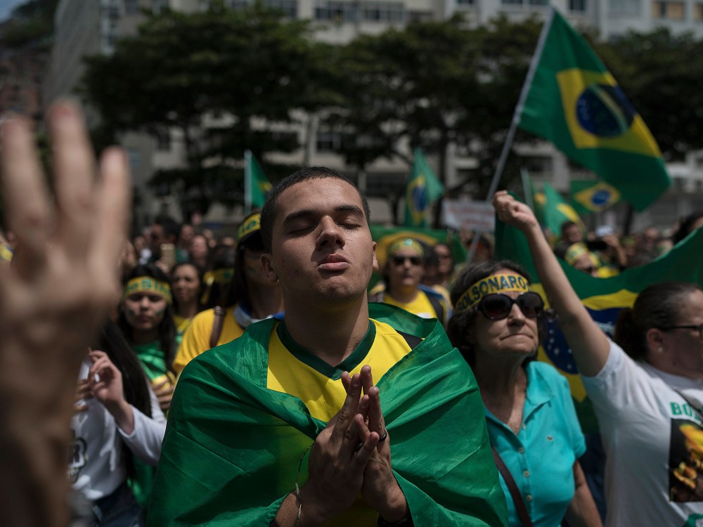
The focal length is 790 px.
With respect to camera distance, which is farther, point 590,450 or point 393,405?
point 590,450

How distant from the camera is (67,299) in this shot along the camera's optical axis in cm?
95

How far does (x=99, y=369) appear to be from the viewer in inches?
128

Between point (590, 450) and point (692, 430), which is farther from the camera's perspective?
point (590, 450)

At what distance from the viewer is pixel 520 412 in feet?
10.6

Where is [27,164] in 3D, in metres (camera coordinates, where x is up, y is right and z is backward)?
(0.12, -0.38, -0.90)

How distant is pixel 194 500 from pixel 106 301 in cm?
138

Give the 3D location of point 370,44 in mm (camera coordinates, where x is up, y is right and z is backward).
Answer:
(9129, 773, -32851)

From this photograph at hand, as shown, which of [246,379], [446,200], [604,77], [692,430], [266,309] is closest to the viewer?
[246,379]

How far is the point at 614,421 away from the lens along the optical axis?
3283 millimetres

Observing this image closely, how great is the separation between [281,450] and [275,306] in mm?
2059

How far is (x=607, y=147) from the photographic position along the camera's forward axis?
706 centimetres

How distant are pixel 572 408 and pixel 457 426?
118 centimetres

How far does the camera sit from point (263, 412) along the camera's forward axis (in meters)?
2.22

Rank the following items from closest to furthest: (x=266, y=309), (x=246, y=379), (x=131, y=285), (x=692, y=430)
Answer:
(x=246, y=379)
(x=692, y=430)
(x=266, y=309)
(x=131, y=285)

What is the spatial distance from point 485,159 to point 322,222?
34.2m

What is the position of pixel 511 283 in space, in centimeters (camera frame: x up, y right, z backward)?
(-8, 67, -334)

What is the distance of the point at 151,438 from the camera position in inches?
135

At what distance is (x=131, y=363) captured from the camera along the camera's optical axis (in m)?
3.73

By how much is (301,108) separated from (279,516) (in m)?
30.0

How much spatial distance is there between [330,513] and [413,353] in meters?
0.57

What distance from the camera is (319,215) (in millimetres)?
2276

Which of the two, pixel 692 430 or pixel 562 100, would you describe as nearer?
pixel 692 430
